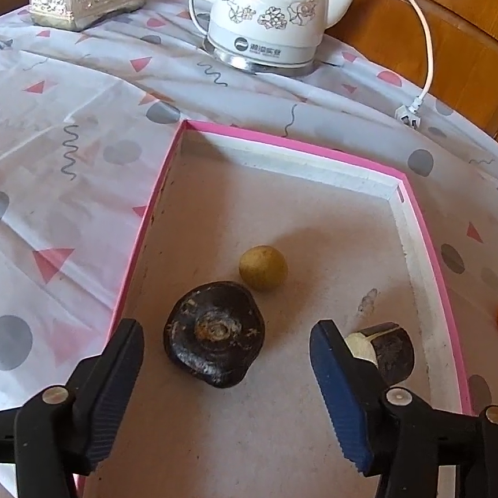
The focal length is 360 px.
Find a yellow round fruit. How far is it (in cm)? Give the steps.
Location: (263, 268)
Opposite edges: (238, 269), (287, 269)
Size in the image = 287 - 238 = 49 px
Actual size ~ 2.7 cm
Depth = focal length * actual size / size in the image = 360 * 2.7 / 49 = 19.8 cm
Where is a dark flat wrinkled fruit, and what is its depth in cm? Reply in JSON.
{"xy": [214, 341], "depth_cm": 15.3}
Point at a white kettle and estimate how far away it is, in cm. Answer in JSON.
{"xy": [269, 2], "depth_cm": 33.4}
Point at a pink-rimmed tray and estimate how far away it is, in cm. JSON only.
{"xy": [344, 161], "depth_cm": 26.5}
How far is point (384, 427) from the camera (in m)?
0.066
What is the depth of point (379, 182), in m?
0.271
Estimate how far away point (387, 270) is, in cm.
23.1
